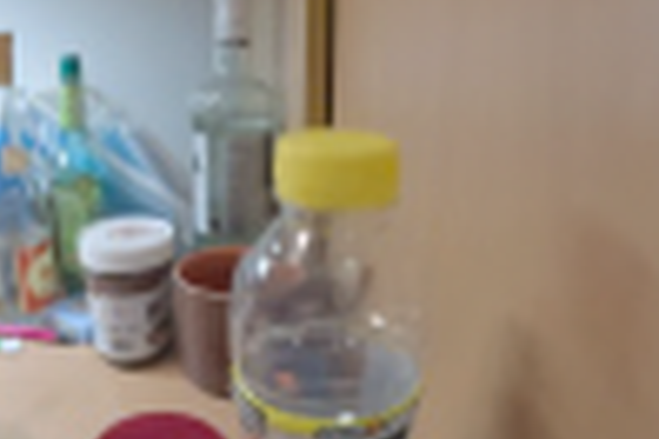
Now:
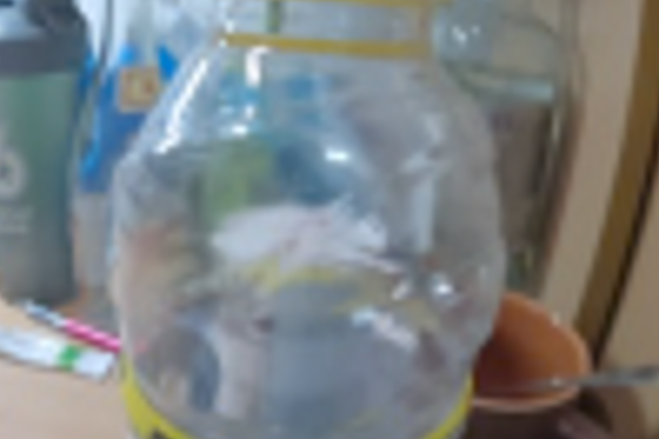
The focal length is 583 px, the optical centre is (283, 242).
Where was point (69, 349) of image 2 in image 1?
out of view
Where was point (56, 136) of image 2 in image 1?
out of view
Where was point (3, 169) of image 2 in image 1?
out of view
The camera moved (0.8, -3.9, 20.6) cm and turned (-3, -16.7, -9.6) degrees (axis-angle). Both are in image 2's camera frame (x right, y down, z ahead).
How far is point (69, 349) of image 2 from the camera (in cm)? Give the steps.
Match in image 1: out of view, so can't triangulate
Estimated depth ≈ 35.9 cm
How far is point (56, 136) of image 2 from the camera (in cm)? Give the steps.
Match in image 1: out of view, so can't triangulate
Estimated depth ≈ 36.2 cm
